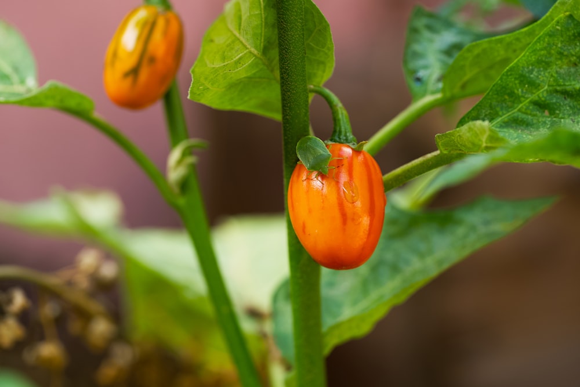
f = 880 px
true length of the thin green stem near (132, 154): 6.0 cm.
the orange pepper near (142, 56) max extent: 4.2 cm.
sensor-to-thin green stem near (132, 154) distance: 37.2 cm.
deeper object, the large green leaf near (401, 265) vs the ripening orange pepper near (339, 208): The large green leaf.
